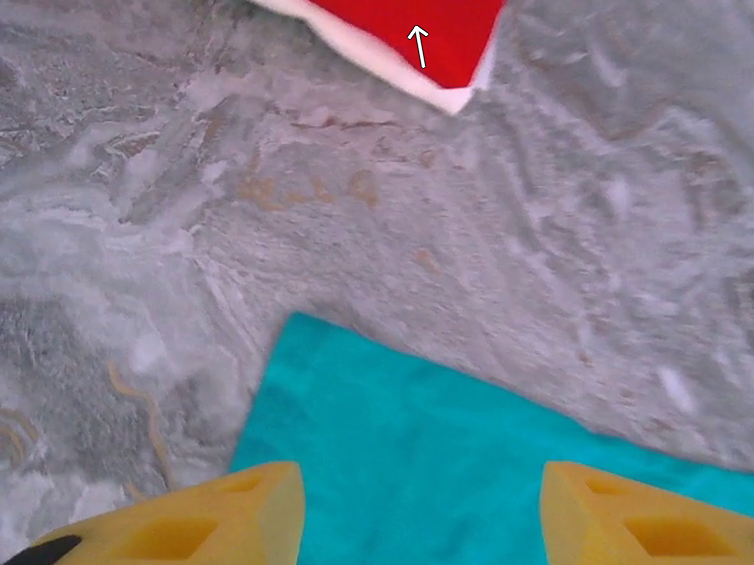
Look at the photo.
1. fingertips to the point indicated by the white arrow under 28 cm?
Yep
